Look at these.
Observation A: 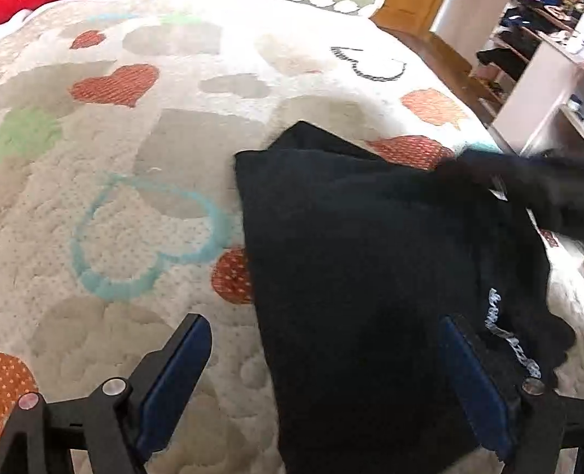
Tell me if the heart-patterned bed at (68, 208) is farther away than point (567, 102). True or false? False.
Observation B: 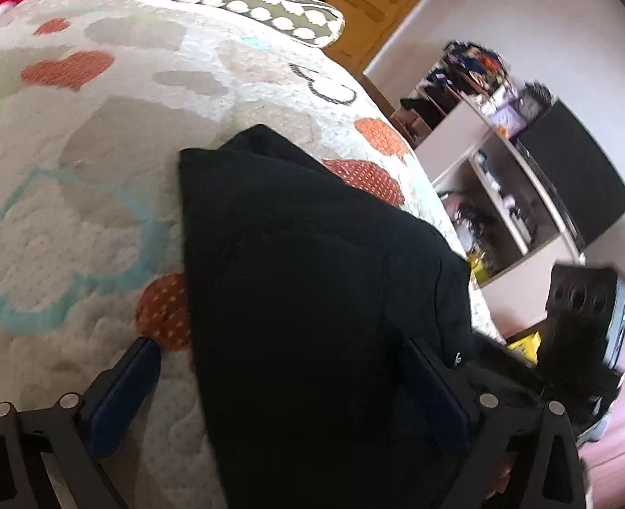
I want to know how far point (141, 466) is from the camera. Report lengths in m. 0.07 m from the camera.
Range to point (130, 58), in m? Approximately 0.18 m.
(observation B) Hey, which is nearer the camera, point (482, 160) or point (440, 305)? Point (440, 305) is in front.
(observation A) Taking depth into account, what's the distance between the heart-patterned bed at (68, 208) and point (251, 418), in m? Close to 0.16 m.
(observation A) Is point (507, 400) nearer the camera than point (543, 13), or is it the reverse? Point (507, 400) is nearer the lens.
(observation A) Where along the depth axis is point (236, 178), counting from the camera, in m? Point (236, 178) sits about 0.21 m away.
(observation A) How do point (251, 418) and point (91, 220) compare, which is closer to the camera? Going with point (251, 418).
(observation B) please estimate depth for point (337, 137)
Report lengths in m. Roughly 0.26 m.
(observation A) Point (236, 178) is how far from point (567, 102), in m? Looks like 1.61 m.
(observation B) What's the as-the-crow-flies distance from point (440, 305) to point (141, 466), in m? 0.16 m or so.
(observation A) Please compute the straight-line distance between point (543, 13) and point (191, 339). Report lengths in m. ~2.24 m
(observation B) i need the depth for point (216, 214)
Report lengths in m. Looks like 0.12 m.
